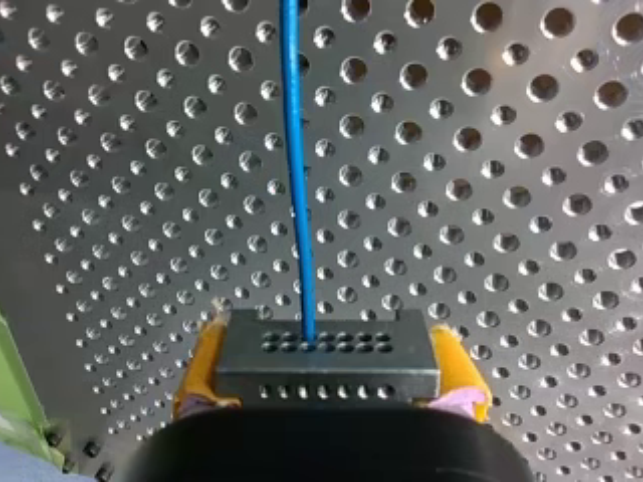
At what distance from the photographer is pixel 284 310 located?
28.1cm

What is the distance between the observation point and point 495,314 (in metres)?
0.250

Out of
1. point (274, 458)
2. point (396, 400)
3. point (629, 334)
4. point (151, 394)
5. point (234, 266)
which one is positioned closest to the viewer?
point (274, 458)

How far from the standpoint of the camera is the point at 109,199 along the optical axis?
10.70 inches

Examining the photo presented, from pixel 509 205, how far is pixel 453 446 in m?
0.155

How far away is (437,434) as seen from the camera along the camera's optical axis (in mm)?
81

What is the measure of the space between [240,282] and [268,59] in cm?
10.7

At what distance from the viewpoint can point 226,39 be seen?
21.0 cm

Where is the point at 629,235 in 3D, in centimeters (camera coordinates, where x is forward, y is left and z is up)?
(21.5, -10.9, 0.2)

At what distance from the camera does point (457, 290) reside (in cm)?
24.8

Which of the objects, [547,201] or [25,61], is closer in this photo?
[547,201]

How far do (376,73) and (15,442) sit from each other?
393 mm

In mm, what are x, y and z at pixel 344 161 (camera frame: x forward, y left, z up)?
(226, -9, 30)

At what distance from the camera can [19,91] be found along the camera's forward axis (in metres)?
0.246

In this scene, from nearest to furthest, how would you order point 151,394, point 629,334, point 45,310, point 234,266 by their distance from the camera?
point 629,334 → point 234,266 → point 45,310 → point 151,394

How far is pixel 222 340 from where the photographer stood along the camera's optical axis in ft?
0.381

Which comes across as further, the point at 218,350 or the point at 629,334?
the point at 629,334

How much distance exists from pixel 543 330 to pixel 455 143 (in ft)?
0.306

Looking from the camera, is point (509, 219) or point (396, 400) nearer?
point (396, 400)

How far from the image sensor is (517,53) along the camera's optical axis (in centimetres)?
19.0

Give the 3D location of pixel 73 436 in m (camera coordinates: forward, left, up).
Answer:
(0.405, 0.167, -0.132)

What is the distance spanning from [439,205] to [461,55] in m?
0.057

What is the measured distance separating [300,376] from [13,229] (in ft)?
0.806
